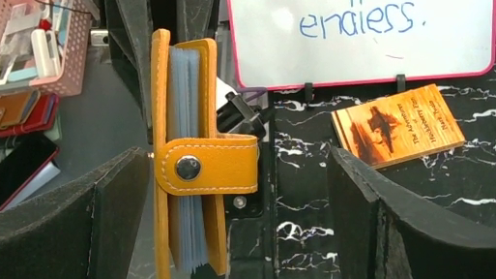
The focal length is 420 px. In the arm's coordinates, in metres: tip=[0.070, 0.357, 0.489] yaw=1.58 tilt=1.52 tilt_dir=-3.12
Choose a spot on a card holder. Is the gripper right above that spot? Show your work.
Card holder: at (206, 163)
Spot straight below the gripper: (241, 172)
Offset right in the image ~ -0.012 m
Offset up in the image ~ 0.002 m
Image right, in the arm's axes = (cos(yaw), sin(yaw)) = (cos(1.58), sin(1.58)) = (-0.009, 1.000)
Image up, in the arm's axes = (-sin(yaw), cos(yaw)) = (-1.000, -0.009)
Move = offset right * image right + offset up * image up = -0.012 * (-0.009, 1.000) + 0.002 * (-1.000, -0.009) = (-0.002, -0.012) m
Goal = tip + move = (0.070, 0.357) + (-0.002, -0.012) = (0.068, 0.345) m
Distance to move = sqrt((-0.002)**2 + (-0.012)**2) = 0.012 m
Lined up (within 0.02 m)? 0.012 < 0.02, so yes
